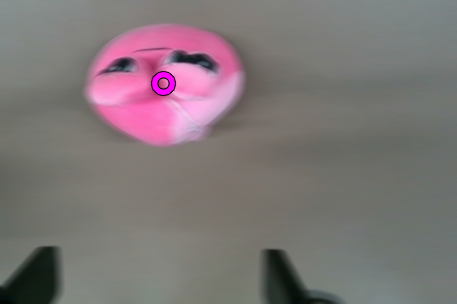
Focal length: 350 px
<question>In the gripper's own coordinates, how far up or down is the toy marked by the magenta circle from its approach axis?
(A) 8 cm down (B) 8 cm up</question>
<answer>(B)</answer>
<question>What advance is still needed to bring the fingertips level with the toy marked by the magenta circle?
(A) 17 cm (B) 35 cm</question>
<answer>(A)</answer>
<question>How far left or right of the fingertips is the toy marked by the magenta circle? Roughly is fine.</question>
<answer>1 cm left</answer>
